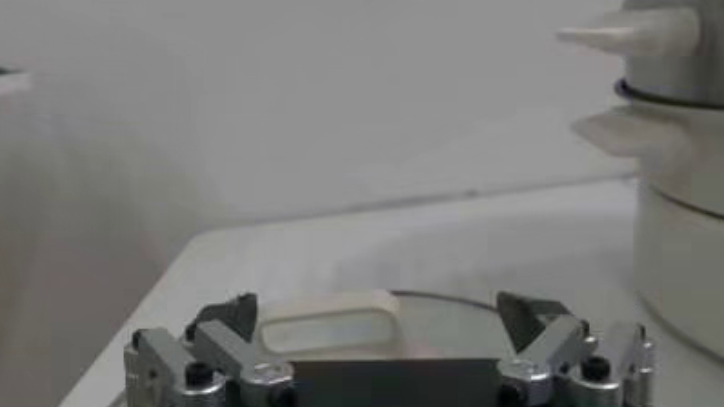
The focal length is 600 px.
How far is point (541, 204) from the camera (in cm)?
63.7
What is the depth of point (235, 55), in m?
0.669
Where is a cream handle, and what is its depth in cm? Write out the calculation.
Location: (639, 33)
Opposite edges: (559, 39), (699, 30)
Size in pixels = √((699 - 559)² + (39 - 30)²) = 140 px
Actual size ≈ 7.6 cm
Distance from the camera = focal length · actual size / size in pixels = 600 · 7.6 / 140 = 32.6 cm
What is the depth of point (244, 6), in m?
0.657
